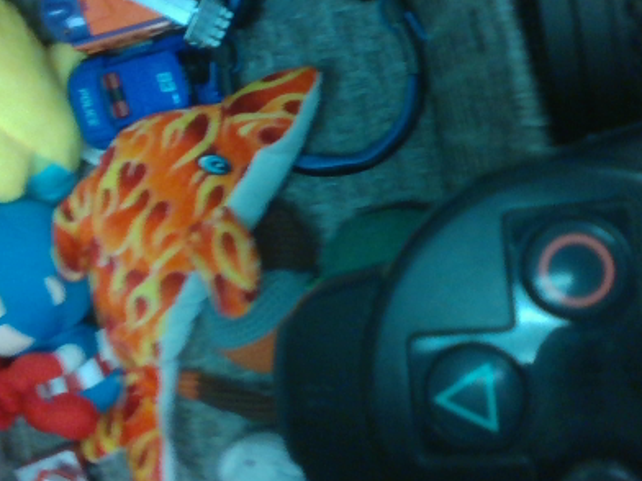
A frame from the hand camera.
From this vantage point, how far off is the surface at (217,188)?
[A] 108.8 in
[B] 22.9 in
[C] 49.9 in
B
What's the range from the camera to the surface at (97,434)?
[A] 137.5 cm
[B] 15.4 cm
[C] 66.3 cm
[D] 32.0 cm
C
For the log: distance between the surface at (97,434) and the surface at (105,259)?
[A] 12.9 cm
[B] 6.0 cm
A
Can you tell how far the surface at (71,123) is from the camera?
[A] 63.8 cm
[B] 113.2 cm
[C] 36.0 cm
A
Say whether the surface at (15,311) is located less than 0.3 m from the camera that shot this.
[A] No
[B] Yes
A
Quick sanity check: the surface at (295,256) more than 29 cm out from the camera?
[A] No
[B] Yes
B
